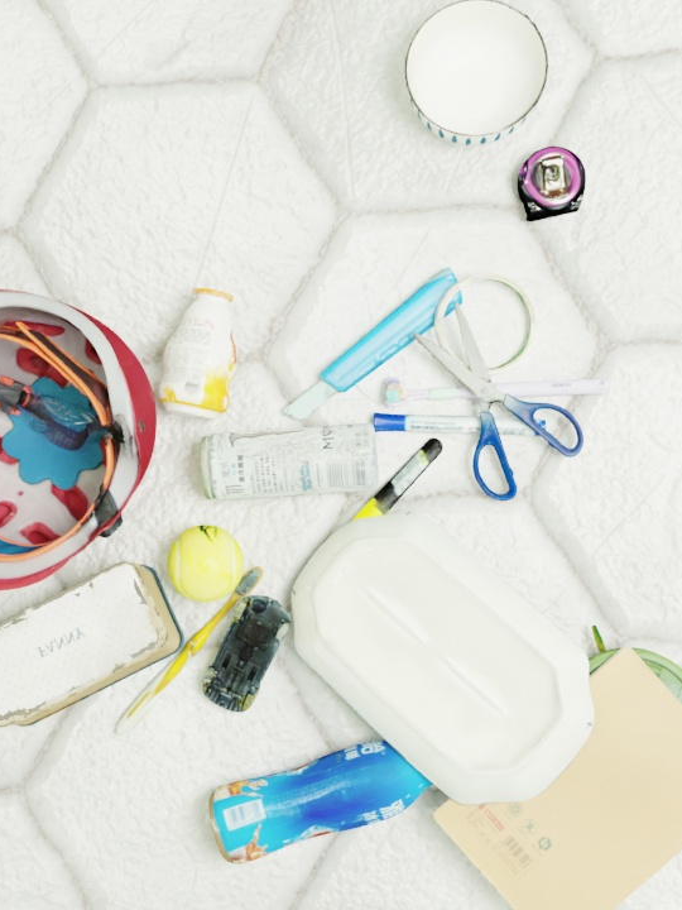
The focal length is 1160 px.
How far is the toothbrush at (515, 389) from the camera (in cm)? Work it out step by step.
Edges: (382, 391), (602, 391)
Physical size parallel to the image plane ≈ 18.7 cm
Apparent size = 602 − 382 = 220 px
Distance from the camera = focal length × physical size / apparent size = 1160 × 18.7 / 220 = 98.6 cm
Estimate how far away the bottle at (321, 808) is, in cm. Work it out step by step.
Edges: (213, 831), (417, 770)
Physical size parallel to the image plane ≈ 17.6 cm
Apparent size = √((417 − 213)² + (831 − 770)²) = 213 px
Distance from the camera = focal length × physical size / apparent size = 1160 × 17.6 / 213 = 95.8 cm
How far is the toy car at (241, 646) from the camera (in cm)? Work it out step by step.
Edges: (271, 598), (220, 707)
Physical size parallel to the image plane ≈ 10.2 cm
Apparent size = √((271 − 220)² + (707 − 598)²) = 120 px
Distance from the camera = focal length × physical size / apparent size = 1160 × 10.2 / 120 = 98.6 cm
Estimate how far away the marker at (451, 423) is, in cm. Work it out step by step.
Edges: (371, 422), (527, 426)
Physical size parallel to the image plane ≈ 13.3 cm
Apparent size = √((527 − 371)² + (426 − 422)²) = 156 px
Distance from the camera = focal length × physical size / apparent size = 1160 × 13.3 / 156 = 98.9 cm
